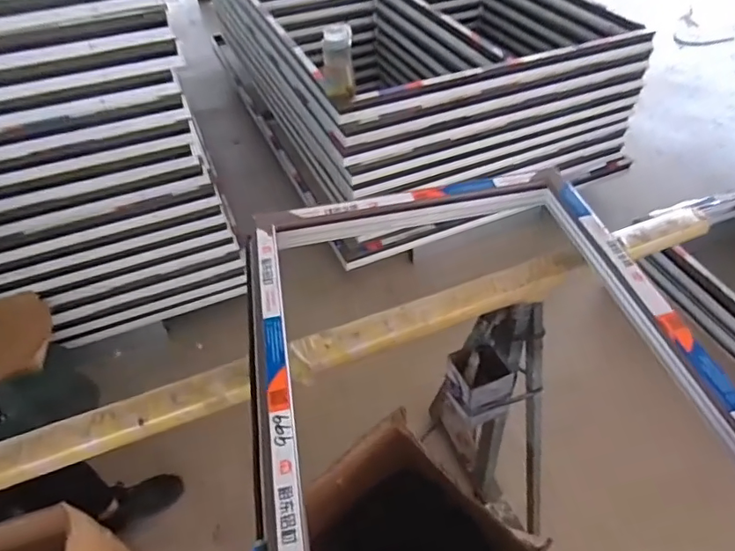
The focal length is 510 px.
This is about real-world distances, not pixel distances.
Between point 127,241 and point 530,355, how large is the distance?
126.1 cm

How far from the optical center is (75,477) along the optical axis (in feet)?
4.45

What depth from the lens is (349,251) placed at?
6.743ft

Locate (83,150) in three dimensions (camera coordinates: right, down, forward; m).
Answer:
(-0.763, -0.334, 1.439)

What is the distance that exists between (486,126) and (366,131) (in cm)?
53.2

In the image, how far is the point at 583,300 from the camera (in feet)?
3.84

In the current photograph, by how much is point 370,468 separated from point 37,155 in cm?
115.2

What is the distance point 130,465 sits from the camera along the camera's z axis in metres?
1.45

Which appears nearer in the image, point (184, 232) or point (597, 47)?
point (184, 232)

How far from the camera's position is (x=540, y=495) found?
1.22m

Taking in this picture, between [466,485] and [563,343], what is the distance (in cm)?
53.5

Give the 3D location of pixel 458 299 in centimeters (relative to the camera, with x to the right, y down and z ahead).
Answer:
(15.1, 4.0, 83.9)

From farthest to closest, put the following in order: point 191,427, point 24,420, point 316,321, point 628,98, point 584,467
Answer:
point 628,98
point 316,321
point 24,420
point 191,427
point 584,467

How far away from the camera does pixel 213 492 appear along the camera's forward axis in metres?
1.54

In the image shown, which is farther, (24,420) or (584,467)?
(24,420)

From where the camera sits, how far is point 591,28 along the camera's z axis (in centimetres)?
242.7

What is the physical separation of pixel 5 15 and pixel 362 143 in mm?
1011

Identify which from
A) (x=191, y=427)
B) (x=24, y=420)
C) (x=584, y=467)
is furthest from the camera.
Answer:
(x=24, y=420)

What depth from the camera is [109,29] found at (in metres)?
1.34

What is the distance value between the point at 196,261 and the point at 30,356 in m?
0.54

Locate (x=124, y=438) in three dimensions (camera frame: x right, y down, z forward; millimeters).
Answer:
(-331, 224, 708)

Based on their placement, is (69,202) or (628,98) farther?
(628,98)

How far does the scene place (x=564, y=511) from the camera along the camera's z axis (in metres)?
1.18
